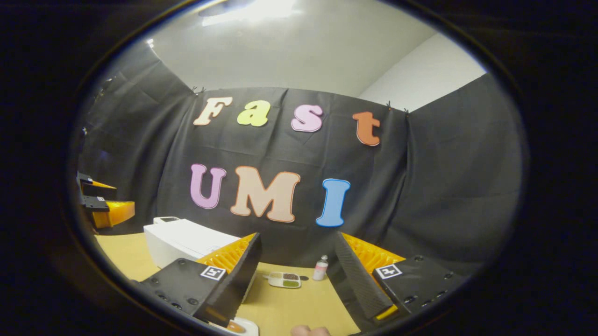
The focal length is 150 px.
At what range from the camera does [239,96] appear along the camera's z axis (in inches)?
38.12

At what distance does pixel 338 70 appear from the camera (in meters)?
1.718

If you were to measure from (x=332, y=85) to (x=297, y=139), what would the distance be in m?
1.866

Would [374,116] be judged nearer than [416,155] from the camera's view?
No

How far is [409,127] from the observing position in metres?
0.868

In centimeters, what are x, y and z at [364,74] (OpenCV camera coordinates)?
(98.2, -168.2, 169.7)

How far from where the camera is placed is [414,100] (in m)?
0.927

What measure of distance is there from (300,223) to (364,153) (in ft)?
2.032

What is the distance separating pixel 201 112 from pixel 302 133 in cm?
85.3

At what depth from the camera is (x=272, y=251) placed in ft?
2.469

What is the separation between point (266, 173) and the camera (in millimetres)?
834

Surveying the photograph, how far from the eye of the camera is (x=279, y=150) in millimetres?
871

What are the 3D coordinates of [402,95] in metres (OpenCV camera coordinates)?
(1.064, -0.888, 1.094)

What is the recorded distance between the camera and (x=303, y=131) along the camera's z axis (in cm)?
90.4

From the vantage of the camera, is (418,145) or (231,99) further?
(231,99)

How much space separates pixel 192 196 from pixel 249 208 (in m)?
0.417

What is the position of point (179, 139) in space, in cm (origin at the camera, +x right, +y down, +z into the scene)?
(-95.7, -28.1, 88.4)

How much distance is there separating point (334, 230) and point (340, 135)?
0.659 metres

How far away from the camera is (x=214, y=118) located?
0.922 meters

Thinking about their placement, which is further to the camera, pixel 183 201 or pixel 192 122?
pixel 192 122

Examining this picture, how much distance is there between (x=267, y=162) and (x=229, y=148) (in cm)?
28.1
